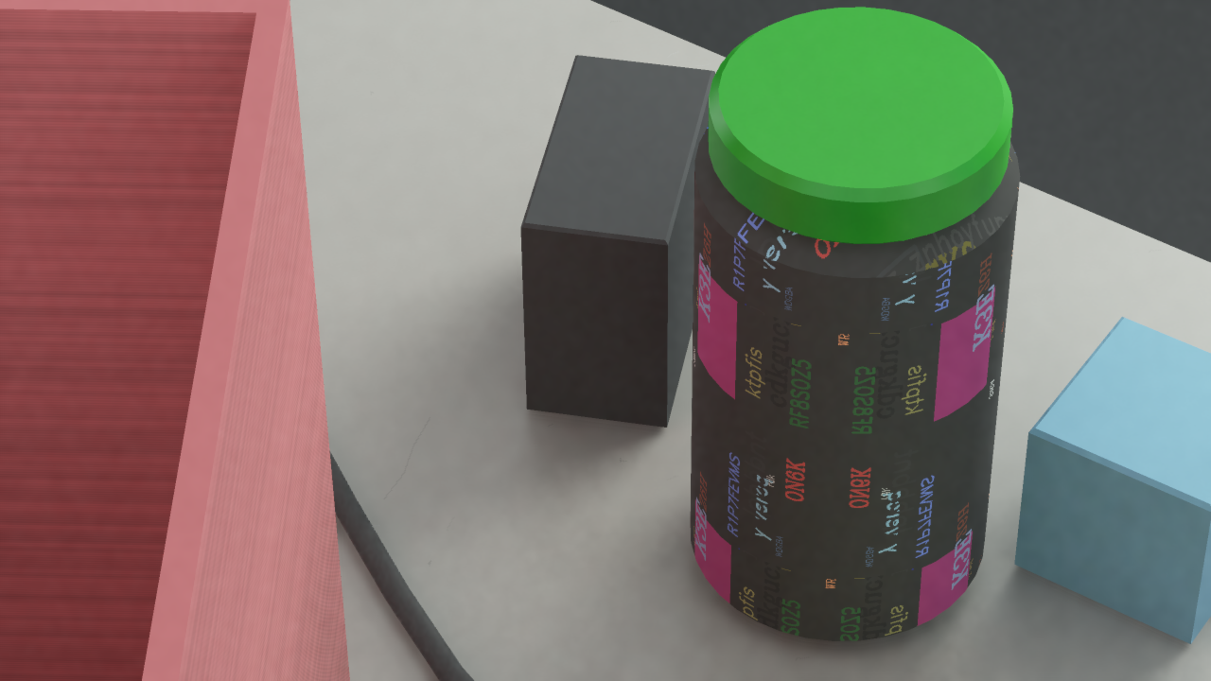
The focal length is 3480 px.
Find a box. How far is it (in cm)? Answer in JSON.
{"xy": [614, 242], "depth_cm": 80.2}
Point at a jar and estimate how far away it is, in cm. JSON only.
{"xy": [849, 320], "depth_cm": 71.5}
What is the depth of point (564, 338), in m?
0.826
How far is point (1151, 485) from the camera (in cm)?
76.4
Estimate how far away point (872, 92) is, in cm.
71.9
